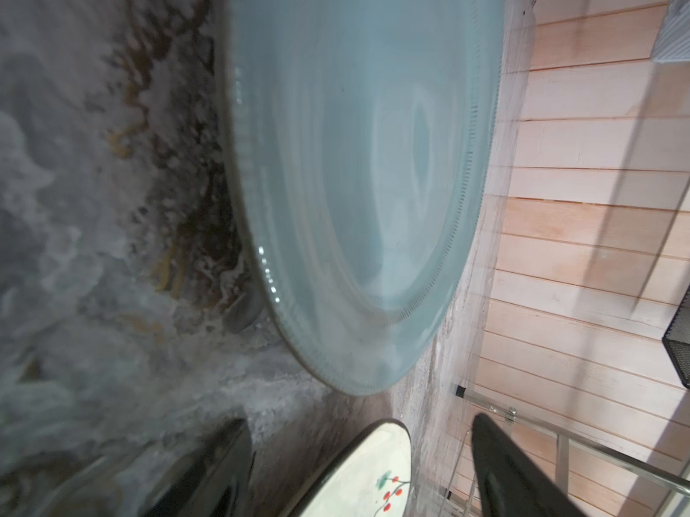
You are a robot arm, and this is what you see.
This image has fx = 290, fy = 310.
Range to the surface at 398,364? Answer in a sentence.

The image puts the surface at 398,364 at a depth of 14.4 cm.

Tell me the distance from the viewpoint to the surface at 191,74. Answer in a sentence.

In camera coordinates, the surface at 191,74 has a depth of 6.5 cm.

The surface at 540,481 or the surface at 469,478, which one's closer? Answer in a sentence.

Of the surface at 469,478 and the surface at 540,481, nearest the camera position is the surface at 540,481.

